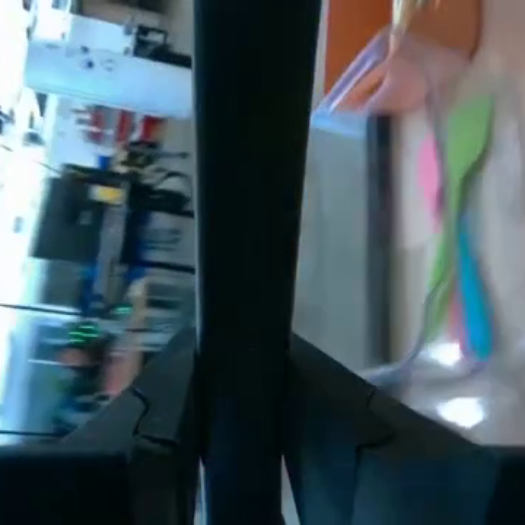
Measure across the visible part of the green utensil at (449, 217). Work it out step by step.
Real span ≈ 20.9 cm
Endpoints: (425, 338), (474, 97)
Span in pixels = √((474 − 425)² + (338 − 97)²) = 246 px
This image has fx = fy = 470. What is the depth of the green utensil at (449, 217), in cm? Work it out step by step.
Depth = focal length × real span ÷ span in pixels = 470 × 20.9 ÷ 246 = 39.9 cm
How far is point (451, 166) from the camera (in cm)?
39.3
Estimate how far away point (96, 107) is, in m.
4.858
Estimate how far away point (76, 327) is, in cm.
328.3
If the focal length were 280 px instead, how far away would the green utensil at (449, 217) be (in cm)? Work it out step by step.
Depth = focal length × real span ÷ span in pixels = 280 × 20.9 ÷ 246 = 23.8 cm
